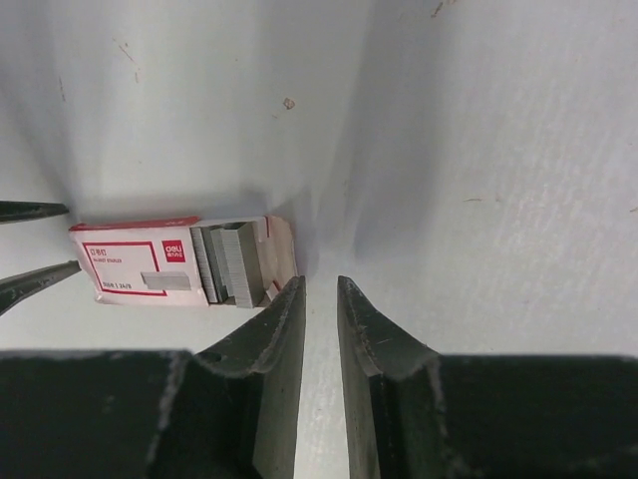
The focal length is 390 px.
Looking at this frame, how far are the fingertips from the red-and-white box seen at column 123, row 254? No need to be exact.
9 centimeters.
